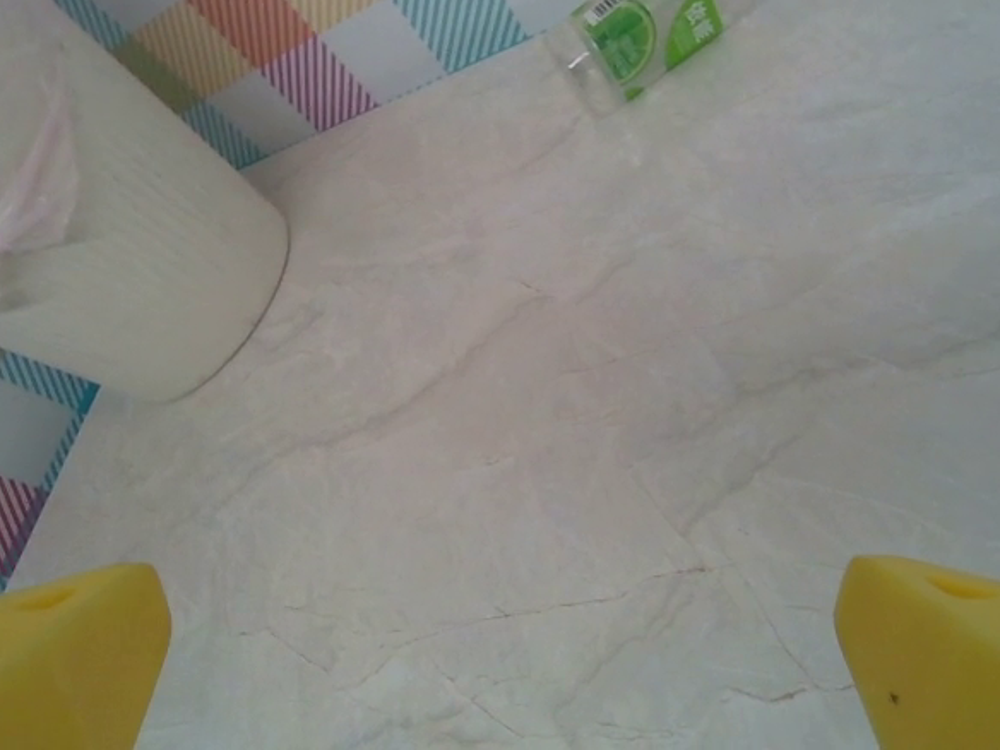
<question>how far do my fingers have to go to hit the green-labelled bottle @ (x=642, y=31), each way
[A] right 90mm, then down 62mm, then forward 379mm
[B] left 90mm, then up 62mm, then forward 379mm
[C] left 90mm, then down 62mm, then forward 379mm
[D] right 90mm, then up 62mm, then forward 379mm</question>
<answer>[D]</answer>
